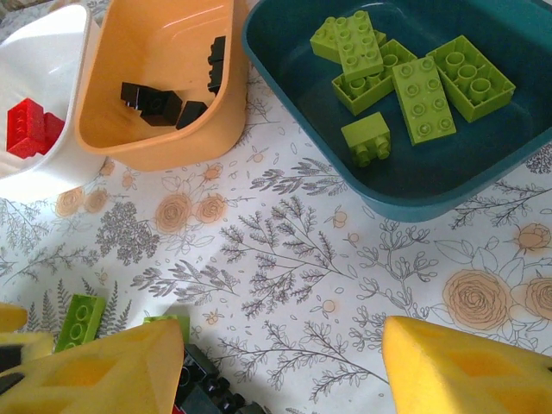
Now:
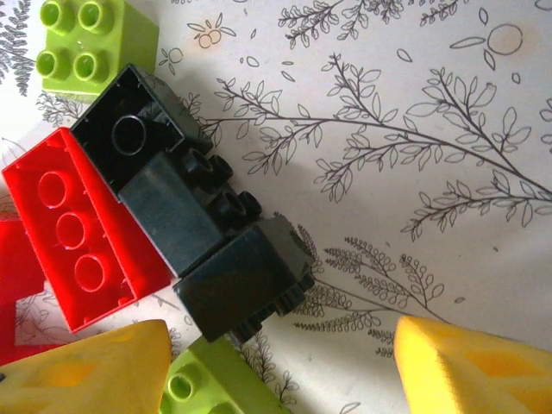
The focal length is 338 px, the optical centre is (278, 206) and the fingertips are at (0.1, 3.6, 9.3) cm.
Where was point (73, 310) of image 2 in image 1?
out of view
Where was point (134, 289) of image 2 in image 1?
out of view
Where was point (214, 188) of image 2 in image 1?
[221, 394]
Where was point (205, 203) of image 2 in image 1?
[217, 403]
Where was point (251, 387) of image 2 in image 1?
out of view
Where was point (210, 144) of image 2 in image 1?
[218, 371]
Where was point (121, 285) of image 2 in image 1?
out of view
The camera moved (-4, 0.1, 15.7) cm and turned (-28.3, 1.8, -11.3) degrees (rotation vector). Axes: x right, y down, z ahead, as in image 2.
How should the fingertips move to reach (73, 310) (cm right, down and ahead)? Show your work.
Same point in image 1: out of view, so can't triangulate
Depth ≈ 11.5 cm
Right of the camera = (x - centre x) * depth / focal length = (73 - 278) * 11.5 / 338 = -7.0 cm
Down from the camera = (y - centre y) * depth / focal length = (310 - 206) * 11.5 / 338 = 3.5 cm
Offset = (right, down, depth) - fingertips = (-7.0, 3.5, 11.5) - (0.1, 3.6, 9.3) = (-7.1, -0.1, 2.2) cm
If I closed now, would that point be between the fingertips? no
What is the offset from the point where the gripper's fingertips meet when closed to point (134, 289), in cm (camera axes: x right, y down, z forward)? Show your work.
Same point in image 1: out of view, so can't triangulate
Depth ≈ 10.7 cm
Right of the camera = (x - centre x) * depth / focal length = (134 - 278) * 10.7 / 338 = -4.6 cm
Down from the camera = (y - centre y) * depth / focal length = (289 - 206) * 10.7 / 338 = 2.6 cm
Offset = (right, down, depth) - fingertips = (-4.6, 2.6, 10.7) - (0.1, 3.6, 9.3) = (-4.7, -1.0, 1.4) cm
If I closed now, would that point be between the fingertips? no
